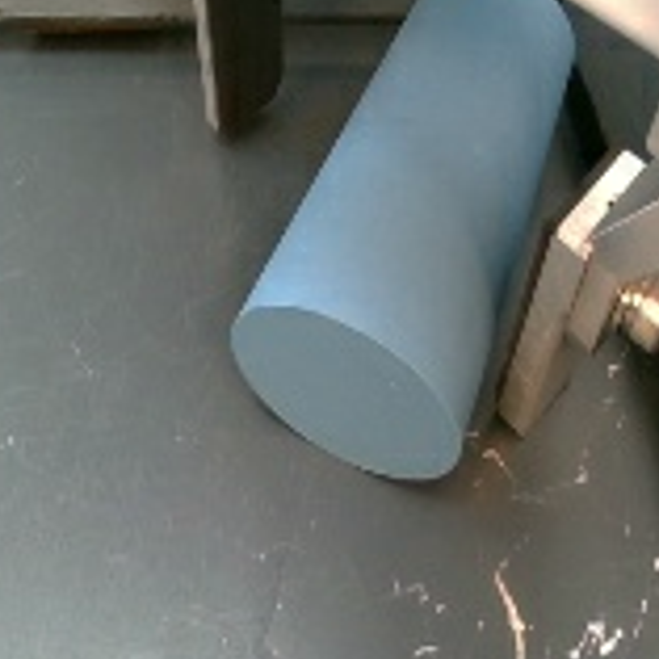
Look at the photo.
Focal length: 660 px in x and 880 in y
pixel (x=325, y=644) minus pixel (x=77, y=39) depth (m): -0.09
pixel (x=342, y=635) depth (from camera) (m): 0.11
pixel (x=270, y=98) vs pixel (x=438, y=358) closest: pixel (x=438, y=358)
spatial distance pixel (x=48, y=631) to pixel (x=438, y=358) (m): 0.07
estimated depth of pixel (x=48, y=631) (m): 0.11
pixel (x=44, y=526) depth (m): 0.12
